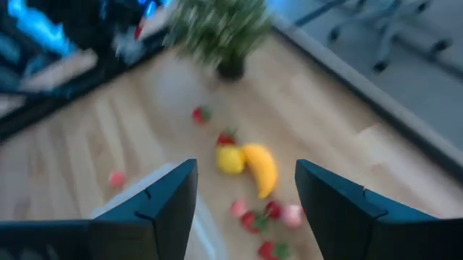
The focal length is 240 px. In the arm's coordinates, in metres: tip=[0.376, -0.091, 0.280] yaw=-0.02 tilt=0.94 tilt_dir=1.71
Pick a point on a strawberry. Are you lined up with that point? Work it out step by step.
Strawberry: pixel (277, 249)
Where the gripper would land if lowered vertically: (279, 243)
Offset right in the image ≈ -0.003 m
Offset up in the image ≈ -0.009 m
Image right, in the arm's axes = (cos(yaw), sin(yaw)) = (cos(-0.02), sin(-0.02)) = (1.000, -0.020)
Image up, in the arm's axes = (-sin(yaw), cos(yaw)) = (0.020, 1.000)
Move = offset right × image right + offset up × image up = -0.003 × (1.000, -0.020) + (-0.009) × (0.020, 1.000) = (-0.003, -0.009) m
New position = tip + move = (0.376, -0.091) + (-0.003, -0.009) = (0.373, -0.100) m
Length of the move = √((-0.003)² + (-0.009)²) = 0.009 m
Lined up (within 0.02 m)? 0.009 < 0.02, so yes
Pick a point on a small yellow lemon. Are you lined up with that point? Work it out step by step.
Small yellow lemon: pixel (230, 156)
Where the gripper would land if lowered vertically: (279, 243)
Offset right in the image ≈ -0.064 m
Offset up in the image ≈ 0.130 m
Image right, in the arm's axes = (cos(yaw), sin(yaw)) = (cos(-0.02), sin(-0.02)) = (1.000, -0.020)
Image up, in the arm's axes = (-sin(yaw), cos(yaw)) = (0.020, 1.000)
Move = offset right × image right + offset up × image up = -0.064 × (1.000, -0.020) + 0.130 × (0.020, 1.000) = (-0.061, 0.131) m
New position = tip + move = (0.376, -0.091) + (-0.061, 0.131) = (0.315, 0.040) m
Length of the move = √((-0.061)² + 0.131²) = 0.145 m
Lined up (within 0.02 m)? 0.145 ≥ 0.02, so no
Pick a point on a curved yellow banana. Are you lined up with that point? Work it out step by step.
Curved yellow banana: pixel (257, 156)
Where the gripper would land if lowered vertically: (279, 243)
Offset right in the image ≈ -0.020 m
Offset up in the image ≈ 0.129 m
Image right, in the arm's axes = (cos(yaw), sin(yaw)) = (cos(-0.02), sin(-0.02)) = (1.000, -0.020)
Image up, in the arm's axes = (-sin(yaw), cos(yaw)) = (0.020, 1.000)
Move = offset right × image right + offset up × image up = -0.020 × (1.000, -0.020) + 0.129 × (0.020, 1.000) = (-0.017, 0.129) m
New position = tip + move = (0.376, -0.091) + (-0.017, 0.129) = (0.359, 0.038) m
Length of the move = √((-0.017)² + 0.129²) = 0.130 m
Lined up (within 0.02 m)? 0.130 ≥ 0.02, so no
